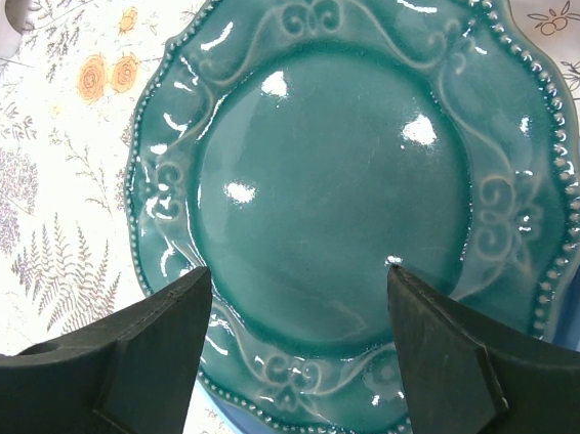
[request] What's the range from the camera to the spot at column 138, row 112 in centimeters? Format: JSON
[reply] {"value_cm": 21.0}
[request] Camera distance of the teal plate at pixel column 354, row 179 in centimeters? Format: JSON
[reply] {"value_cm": 17.1}
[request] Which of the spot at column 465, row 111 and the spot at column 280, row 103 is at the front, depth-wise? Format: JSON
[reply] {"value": "spot at column 465, row 111"}
